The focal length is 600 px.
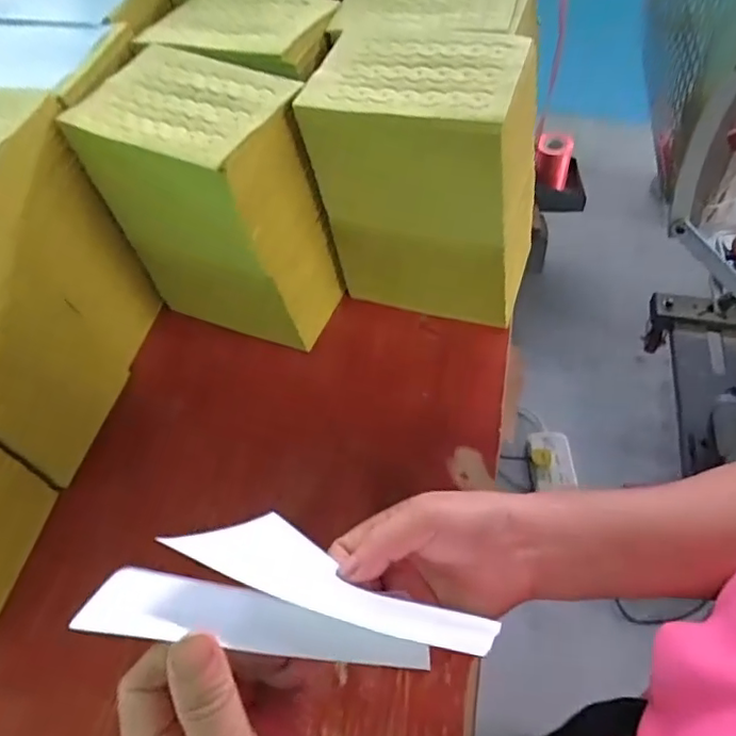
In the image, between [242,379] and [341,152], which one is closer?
[341,152]

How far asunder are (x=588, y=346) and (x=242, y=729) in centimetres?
180.4

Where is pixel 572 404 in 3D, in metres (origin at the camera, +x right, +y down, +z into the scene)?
(0.633, 0.110, 1.850)

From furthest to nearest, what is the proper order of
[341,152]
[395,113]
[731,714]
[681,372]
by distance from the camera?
[681,372]
[341,152]
[395,113]
[731,714]

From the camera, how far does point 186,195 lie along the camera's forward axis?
0.46 meters

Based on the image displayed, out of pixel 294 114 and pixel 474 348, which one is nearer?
pixel 294 114

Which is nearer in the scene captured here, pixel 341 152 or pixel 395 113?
pixel 395 113

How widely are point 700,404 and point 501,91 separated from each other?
1072 mm

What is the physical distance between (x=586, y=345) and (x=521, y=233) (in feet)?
4.50

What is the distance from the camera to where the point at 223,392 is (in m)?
0.57

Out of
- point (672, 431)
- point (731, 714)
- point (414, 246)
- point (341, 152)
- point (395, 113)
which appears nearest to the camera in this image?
point (731, 714)

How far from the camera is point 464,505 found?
0.36 meters

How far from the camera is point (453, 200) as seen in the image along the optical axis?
480 mm

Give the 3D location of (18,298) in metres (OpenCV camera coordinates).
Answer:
(-0.263, -0.053, 0.458)

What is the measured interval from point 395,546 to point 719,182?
1806mm

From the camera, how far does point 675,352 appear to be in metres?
1.35

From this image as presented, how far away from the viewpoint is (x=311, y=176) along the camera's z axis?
49.8 centimetres

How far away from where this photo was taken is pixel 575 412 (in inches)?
72.64

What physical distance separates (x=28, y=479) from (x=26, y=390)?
0.232ft

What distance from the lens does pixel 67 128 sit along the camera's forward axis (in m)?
0.46

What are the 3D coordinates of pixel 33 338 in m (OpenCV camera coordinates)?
(-0.263, -0.024, 0.481)

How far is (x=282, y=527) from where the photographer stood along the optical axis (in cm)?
36.8

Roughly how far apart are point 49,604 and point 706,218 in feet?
6.53
